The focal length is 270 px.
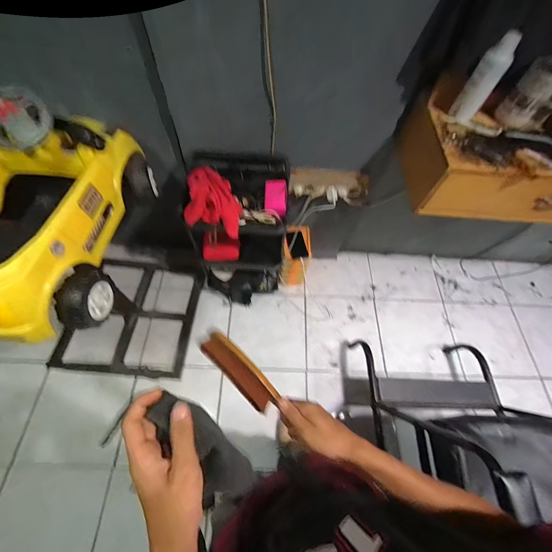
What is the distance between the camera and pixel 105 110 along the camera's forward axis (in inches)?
36.18

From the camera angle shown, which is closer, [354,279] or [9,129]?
[9,129]

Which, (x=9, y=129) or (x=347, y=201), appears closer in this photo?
(x=9, y=129)

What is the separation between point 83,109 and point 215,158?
448 millimetres

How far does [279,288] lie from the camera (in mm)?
1446

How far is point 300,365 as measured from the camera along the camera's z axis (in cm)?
131.8

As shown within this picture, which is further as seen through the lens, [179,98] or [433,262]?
[433,262]

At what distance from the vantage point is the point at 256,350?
134.1 centimetres

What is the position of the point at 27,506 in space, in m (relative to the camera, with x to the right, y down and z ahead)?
(-0.988, 0.917, 1.067)

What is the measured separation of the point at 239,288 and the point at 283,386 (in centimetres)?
52.2

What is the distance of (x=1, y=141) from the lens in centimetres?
67.4

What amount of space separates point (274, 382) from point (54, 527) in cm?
103.3

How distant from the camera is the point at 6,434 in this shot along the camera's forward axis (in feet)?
3.752

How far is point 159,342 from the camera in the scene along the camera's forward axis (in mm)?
1332

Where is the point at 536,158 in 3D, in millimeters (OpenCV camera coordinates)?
(668, -301, 689)

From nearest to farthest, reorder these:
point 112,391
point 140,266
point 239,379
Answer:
point 239,379 → point 112,391 → point 140,266

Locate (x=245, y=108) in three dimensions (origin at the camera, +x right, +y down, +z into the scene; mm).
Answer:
(-96, -530, 849)

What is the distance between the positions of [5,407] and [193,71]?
1555mm

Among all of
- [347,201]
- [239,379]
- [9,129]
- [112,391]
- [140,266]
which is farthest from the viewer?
[140,266]

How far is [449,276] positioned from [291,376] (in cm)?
108.1

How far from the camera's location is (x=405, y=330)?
1.421 m

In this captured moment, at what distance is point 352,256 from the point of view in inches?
61.90

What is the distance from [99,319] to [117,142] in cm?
52.2
